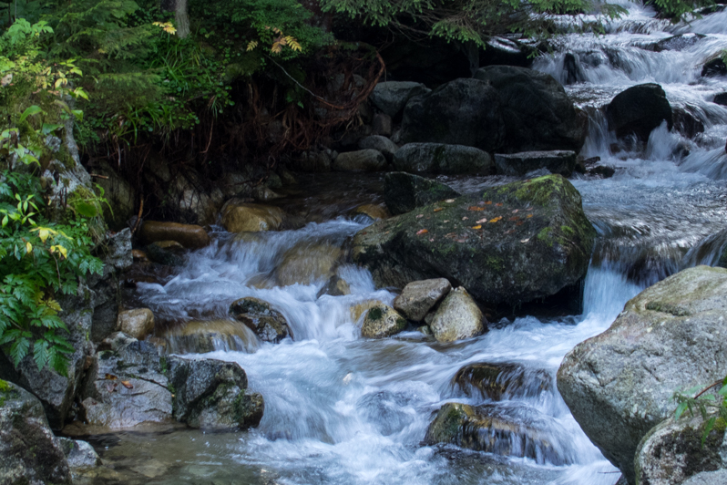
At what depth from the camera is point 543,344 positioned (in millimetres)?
6872

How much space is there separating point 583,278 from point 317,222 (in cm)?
400

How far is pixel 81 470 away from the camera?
4.52 metres

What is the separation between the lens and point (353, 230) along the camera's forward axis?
9599mm

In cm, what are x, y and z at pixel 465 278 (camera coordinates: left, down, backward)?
(-116, 41, -775)

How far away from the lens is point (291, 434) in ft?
18.3

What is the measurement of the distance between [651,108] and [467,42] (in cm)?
429

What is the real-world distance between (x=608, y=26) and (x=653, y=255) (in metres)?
12.5

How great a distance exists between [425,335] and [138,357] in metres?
2.90

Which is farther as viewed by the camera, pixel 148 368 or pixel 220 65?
pixel 220 65

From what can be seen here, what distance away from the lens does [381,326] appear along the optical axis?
7457mm

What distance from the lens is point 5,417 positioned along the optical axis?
4.01 meters

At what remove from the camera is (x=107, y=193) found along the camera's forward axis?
8801mm

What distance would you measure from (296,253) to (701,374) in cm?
609

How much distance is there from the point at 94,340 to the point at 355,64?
7.95 meters

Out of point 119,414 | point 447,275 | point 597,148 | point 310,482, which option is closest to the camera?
point 310,482

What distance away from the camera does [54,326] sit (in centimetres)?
506

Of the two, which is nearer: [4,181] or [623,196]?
[4,181]

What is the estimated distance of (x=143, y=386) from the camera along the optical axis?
19.3 feet

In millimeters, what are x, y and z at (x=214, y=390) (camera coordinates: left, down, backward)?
(1240, 1239, -5755)

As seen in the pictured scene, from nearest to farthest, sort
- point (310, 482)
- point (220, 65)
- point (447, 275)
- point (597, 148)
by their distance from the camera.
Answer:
point (310, 482) < point (447, 275) < point (220, 65) < point (597, 148)

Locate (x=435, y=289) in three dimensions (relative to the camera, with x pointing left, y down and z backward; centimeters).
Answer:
(-81, 52, -761)
